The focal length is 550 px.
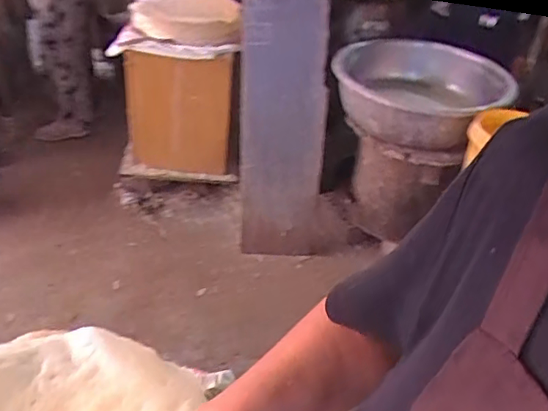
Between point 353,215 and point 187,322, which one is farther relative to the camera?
point 353,215

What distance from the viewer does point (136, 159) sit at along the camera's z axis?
81.67 inches

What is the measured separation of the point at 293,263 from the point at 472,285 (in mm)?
1741

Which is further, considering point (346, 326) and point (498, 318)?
point (346, 326)

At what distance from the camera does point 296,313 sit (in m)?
1.910

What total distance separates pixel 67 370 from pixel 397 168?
4.261 ft

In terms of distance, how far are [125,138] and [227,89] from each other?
1.660ft

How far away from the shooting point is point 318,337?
423 millimetres

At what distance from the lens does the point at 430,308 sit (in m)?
0.312

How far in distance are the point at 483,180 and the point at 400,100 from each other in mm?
1493

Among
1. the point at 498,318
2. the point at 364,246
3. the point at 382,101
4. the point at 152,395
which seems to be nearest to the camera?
the point at 498,318

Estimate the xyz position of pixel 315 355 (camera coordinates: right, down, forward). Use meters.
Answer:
(0.031, 0.112, 0.407)

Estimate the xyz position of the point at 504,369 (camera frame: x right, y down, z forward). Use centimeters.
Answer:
(9.7, 6.9, 23.1)

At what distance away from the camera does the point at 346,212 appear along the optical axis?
2081 mm

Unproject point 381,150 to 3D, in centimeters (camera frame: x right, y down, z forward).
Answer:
(33.8, -17.1, 171.8)

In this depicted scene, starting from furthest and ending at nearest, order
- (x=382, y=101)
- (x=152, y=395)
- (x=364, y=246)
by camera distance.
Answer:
(x=364, y=246) > (x=382, y=101) > (x=152, y=395)

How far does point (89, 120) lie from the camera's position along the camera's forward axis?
7.320 ft

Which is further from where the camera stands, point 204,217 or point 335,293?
point 204,217

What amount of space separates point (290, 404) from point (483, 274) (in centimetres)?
18.3

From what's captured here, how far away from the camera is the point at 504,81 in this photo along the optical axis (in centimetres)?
175.5

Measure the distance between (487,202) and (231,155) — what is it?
1.756 m

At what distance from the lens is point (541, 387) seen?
0.216 meters

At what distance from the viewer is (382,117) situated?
162.6 centimetres
